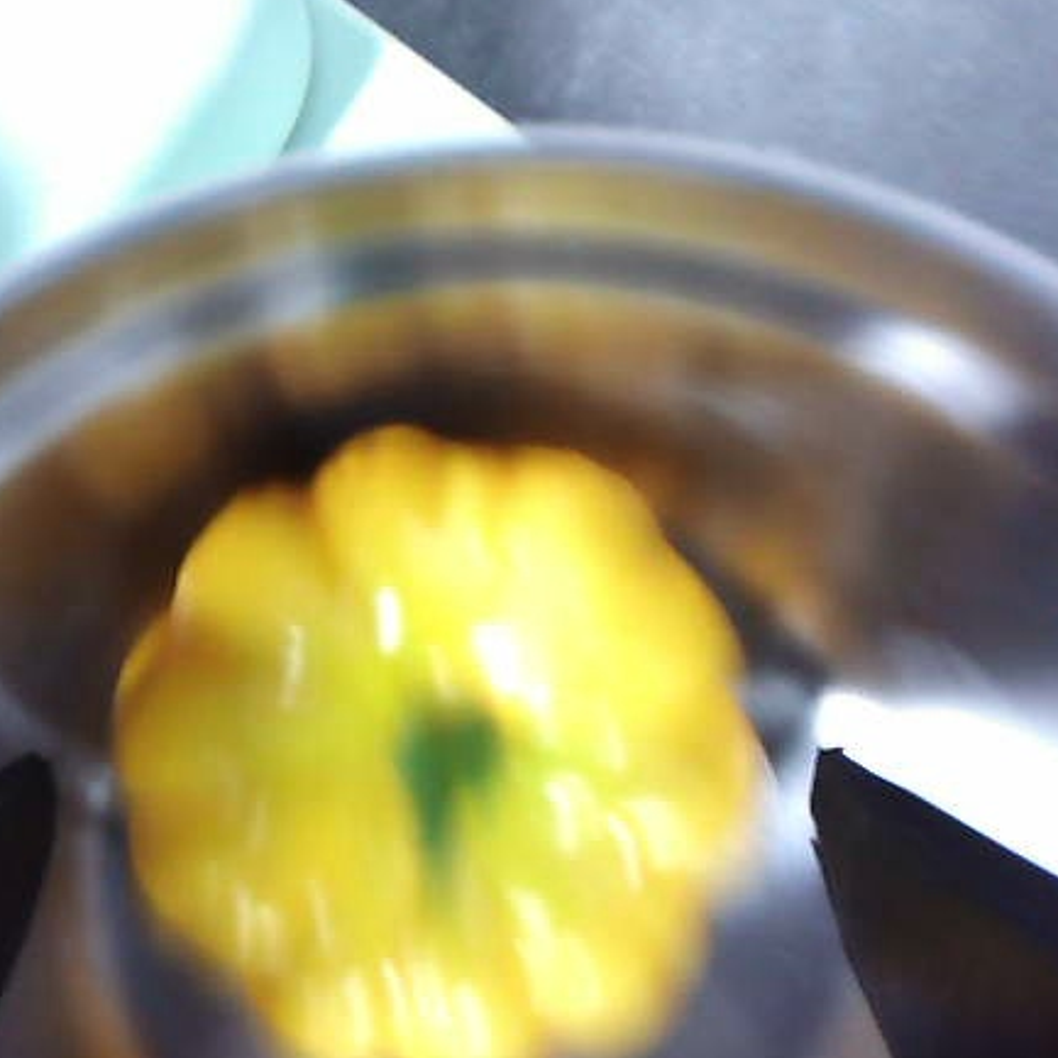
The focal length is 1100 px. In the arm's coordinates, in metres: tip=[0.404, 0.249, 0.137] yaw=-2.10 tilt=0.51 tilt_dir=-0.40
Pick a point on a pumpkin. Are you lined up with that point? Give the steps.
Pumpkin: at (438, 895)
Spot straight below the gripper: (441, 789)
Gap right in the image ≈ 0.000 m
Gap up in the image ≈ -0.010 m
Image right, in the arm's axes = (cos(yaw), sin(yaw)) = (cos(-2.10), sin(-2.10)) = (-0.505, -0.863)
Image up, in the arm's axes = (-sin(yaw), cos(yaw)) = (0.863, -0.505)
Move = gap right · image right + gap up · image up = 0.000 · (-0.505, -0.863) + (-0.010) · (0.863, -0.505) = (-0.009, 0.005) m
Goal = tip + move = (0.404, 0.249) + (-0.009, 0.005) = (0.395, 0.254) m
Distance to move = √((-0.009)² + 0.005²) = 0.010 m
Lined up (within 0.02 m)? 0.010 < 0.02, so yes
